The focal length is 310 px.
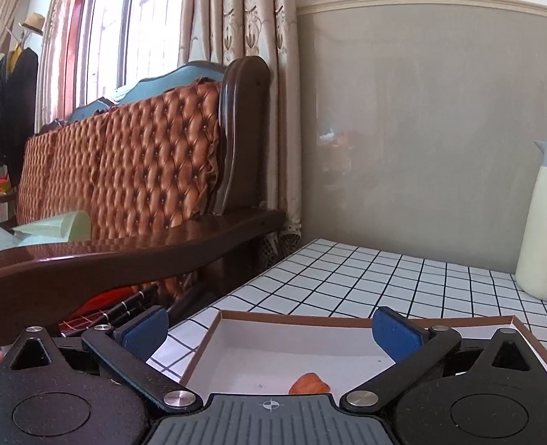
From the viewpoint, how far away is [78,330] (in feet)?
1.43

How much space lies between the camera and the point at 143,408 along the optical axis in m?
0.05

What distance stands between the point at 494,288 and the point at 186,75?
791 millimetres

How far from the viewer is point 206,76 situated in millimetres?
645

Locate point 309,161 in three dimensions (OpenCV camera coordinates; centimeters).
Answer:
(8.0, -13.8, 69.4)

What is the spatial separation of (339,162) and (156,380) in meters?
0.64

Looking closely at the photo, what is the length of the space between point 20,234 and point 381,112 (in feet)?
4.39

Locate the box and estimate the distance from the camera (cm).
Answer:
(295,321), 29.0 cm

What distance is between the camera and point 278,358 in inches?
11.35

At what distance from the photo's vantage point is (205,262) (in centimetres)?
46.9

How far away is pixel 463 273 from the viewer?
0.48 m

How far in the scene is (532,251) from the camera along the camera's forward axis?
0.38 metres

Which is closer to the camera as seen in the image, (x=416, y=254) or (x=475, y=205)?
(x=475, y=205)

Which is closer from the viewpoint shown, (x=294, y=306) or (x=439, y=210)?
(x=294, y=306)

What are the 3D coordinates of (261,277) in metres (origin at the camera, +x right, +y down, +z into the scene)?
(-0.019, 0.086, 0.484)

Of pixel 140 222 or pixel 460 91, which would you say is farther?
pixel 140 222

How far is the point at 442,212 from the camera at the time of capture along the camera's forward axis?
0.56m

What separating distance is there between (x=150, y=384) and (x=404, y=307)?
396 millimetres
